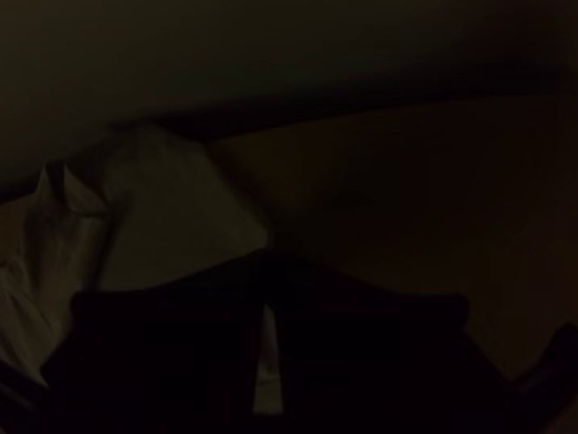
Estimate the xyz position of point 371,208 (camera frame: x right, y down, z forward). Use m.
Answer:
(0.034, -0.003, 0.111)

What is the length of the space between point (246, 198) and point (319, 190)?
0.031 m

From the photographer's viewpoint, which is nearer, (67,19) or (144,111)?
(67,19)

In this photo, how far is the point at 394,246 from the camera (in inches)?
4.21

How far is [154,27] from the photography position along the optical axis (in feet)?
0.295

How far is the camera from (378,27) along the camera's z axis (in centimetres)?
11.1

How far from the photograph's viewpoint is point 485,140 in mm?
108

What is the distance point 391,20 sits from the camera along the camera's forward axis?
0.106 metres

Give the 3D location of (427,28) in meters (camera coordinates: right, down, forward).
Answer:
(0.079, -0.099, 0.110)

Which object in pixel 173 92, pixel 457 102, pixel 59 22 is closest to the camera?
pixel 59 22

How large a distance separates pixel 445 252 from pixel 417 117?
63 millimetres

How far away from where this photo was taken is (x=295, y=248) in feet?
0.370

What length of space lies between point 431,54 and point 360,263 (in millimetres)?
128

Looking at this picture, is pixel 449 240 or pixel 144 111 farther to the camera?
pixel 144 111

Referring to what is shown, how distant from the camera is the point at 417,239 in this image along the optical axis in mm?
106

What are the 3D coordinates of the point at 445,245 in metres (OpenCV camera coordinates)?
(0.067, 0.014, 0.104)

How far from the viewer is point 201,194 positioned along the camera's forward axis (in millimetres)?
125

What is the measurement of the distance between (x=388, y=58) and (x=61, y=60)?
0.590ft

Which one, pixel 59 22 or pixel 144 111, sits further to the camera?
pixel 144 111

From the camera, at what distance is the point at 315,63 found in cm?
13.1

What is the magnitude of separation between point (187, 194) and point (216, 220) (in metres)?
0.025

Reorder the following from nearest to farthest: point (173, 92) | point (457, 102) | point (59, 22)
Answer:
1. point (59, 22)
2. point (457, 102)
3. point (173, 92)

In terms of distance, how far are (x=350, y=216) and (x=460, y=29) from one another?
0.129 m
